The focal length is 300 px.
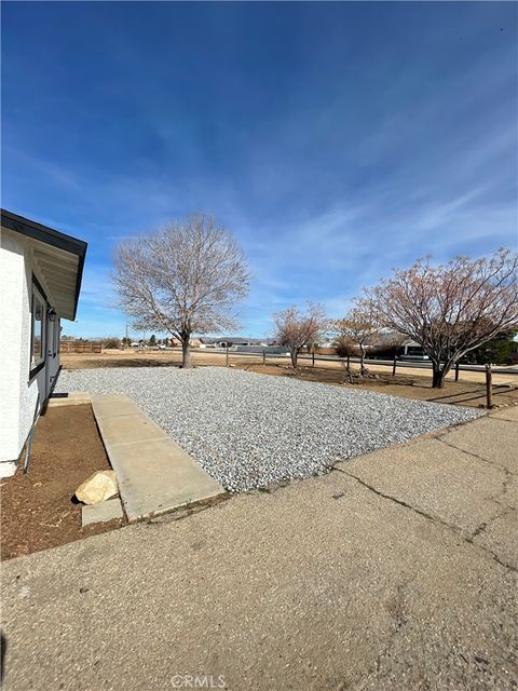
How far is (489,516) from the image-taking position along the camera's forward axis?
2830mm

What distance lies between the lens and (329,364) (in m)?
26.7

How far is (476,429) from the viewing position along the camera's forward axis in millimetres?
5723

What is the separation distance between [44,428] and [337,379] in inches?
481

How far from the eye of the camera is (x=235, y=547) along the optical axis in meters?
2.29

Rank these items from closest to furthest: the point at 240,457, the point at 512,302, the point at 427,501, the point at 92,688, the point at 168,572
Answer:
the point at 92,688 < the point at 168,572 < the point at 427,501 < the point at 240,457 < the point at 512,302

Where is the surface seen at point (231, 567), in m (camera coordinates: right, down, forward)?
(-0.19, 1.55, 2.10)

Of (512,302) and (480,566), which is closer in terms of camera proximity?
(480,566)

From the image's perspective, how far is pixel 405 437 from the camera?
5.16 meters

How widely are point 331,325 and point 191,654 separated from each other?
1923 cm

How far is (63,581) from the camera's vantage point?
1936 mm

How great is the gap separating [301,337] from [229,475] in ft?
63.2

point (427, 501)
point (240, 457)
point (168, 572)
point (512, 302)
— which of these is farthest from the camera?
point (512, 302)

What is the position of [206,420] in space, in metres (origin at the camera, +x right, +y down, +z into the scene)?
(-1.06, 1.51, 6.04)

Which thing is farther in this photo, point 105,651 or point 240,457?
point 240,457

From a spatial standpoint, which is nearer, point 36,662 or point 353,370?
point 36,662

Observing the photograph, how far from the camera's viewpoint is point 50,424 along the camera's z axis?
17.8ft

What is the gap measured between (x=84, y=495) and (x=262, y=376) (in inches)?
479

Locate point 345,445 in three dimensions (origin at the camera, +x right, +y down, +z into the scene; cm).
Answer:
(137, 158, 473)

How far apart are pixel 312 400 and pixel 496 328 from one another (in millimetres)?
7834

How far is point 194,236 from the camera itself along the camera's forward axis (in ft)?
55.7

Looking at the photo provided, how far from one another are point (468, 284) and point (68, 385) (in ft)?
48.4

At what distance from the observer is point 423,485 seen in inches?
135
